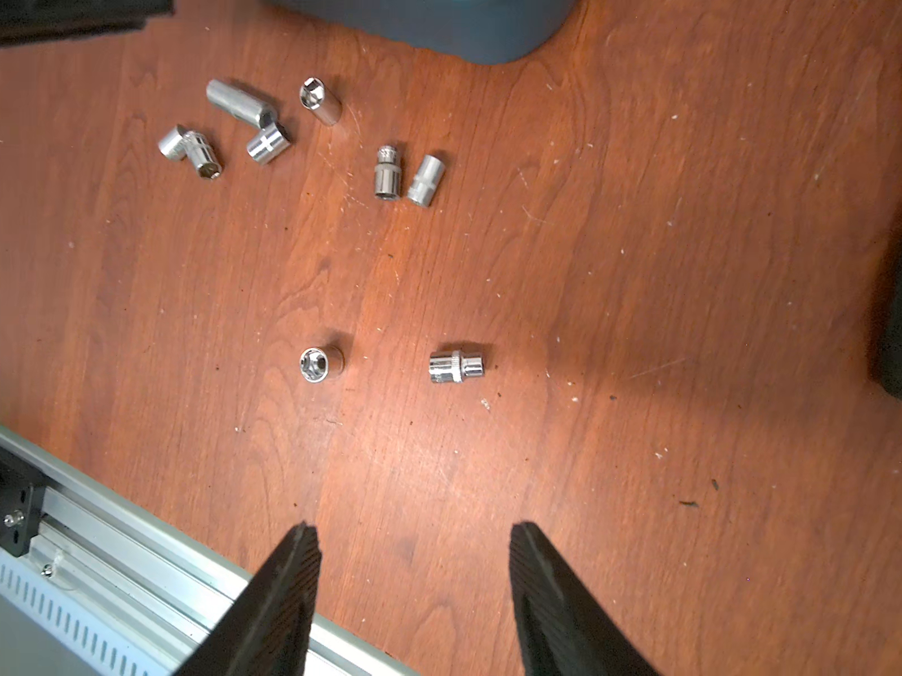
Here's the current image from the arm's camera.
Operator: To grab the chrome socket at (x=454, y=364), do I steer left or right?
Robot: right
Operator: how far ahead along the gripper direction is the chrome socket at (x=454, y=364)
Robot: 11.0 cm
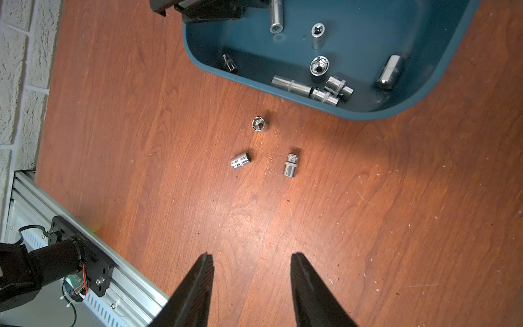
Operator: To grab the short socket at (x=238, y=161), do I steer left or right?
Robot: left
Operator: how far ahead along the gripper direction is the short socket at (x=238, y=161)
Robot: 15.4 cm
